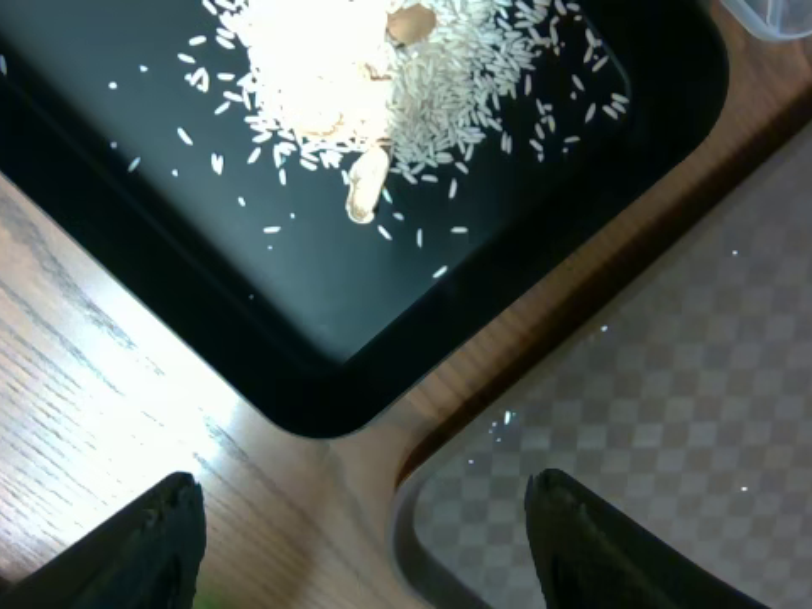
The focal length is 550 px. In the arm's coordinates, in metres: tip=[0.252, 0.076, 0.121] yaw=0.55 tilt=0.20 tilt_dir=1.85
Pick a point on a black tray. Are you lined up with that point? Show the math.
Black tray: at (320, 320)
Where the gripper would land: (341, 305)
Offset right in the picture ≈ -0.009 m
Offset up in the picture ≈ -0.006 m
Picture right, in the arm's axes = (cos(yaw), sin(yaw)) = (cos(0.55), sin(0.55)) = (0.853, 0.523)
Picture up, in the arm's axes = (-sin(yaw), cos(yaw)) = (-0.523, 0.853)
Move = offset right · picture right + offset up · picture up = -0.009 · (0.853, 0.523) + (-0.006) · (-0.523, 0.853) = (-0.005, -0.010) m
Goal = tip + move = (0.252, 0.076) + (-0.005, -0.010) = (0.247, 0.066) m
Length of the move = √((-0.005)² + (-0.010)²) = 0.011 m
Lined up (within 0.02 m)? 0.011 < 0.02, so yes
